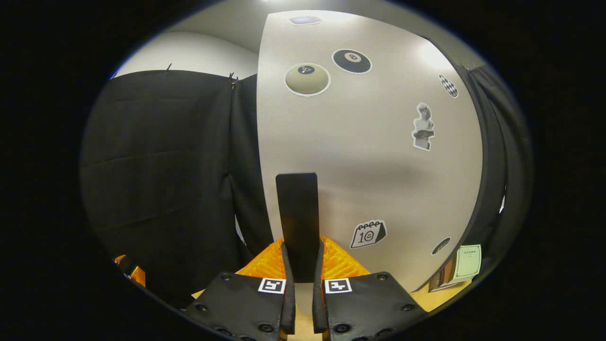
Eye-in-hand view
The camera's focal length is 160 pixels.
From the camera's point of view, is the pale cabinet door @ (x=369, y=156) or the surface at (x=259, y=268) farther away? Reply in plain English.
Of the surface at (x=259, y=268) and the pale cabinet door @ (x=369, y=156), the more distant from the viewpoint is the pale cabinet door @ (x=369, y=156).
From the camera's point of view, is the surface at (x=301, y=86) or the surface at (x=309, y=201) farther away? Reply in plain English.
Of the surface at (x=309, y=201) and the surface at (x=301, y=86), the more distant from the viewpoint is the surface at (x=301, y=86).
From the camera's point of view, is the surface at (x=343, y=260) or the surface at (x=370, y=125) farther away? Reply in plain English.
Of the surface at (x=370, y=125) and the surface at (x=343, y=260), the more distant from the viewpoint is the surface at (x=370, y=125).
How far is the surface at (x=369, y=191) from me, looking through this camera? Reply in plain English.
In this image, the depth of the surface at (x=369, y=191) is roughly 13.3 centimetres.
Find the real distance, not the image one, between the surface at (x=343, y=260) and the pale cabinet door @ (x=369, y=156). Reply in plain English.
In the real scene, the surface at (x=343, y=260) and the pale cabinet door @ (x=369, y=156) are separated by 10.2 centimetres, point to point.
